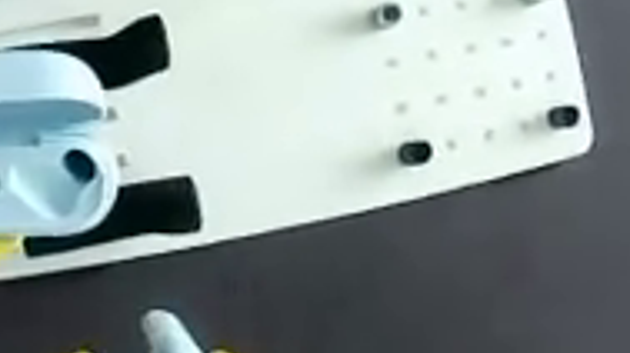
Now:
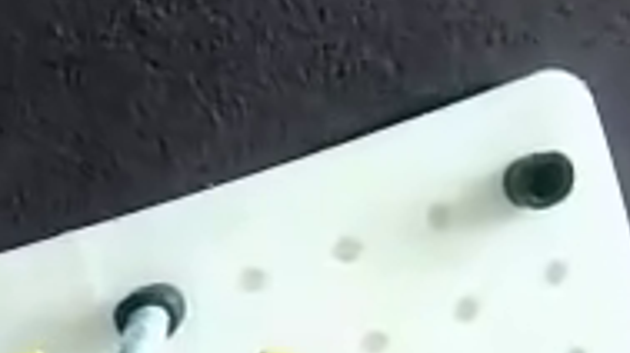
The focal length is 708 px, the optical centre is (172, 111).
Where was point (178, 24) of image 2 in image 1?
out of view
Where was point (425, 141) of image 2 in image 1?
out of view
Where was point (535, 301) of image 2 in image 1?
out of view
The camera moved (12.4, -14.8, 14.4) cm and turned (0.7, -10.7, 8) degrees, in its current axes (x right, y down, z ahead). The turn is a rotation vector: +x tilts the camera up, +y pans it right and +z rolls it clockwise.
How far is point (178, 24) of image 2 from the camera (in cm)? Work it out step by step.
Same point in image 1: out of view, so can't triangulate
Estimated depth ≈ 15.3 cm
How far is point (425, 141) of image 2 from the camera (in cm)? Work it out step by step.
Same point in image 1: out of view, so can't triangulate
Estimated depth ≈ 13.5 cm
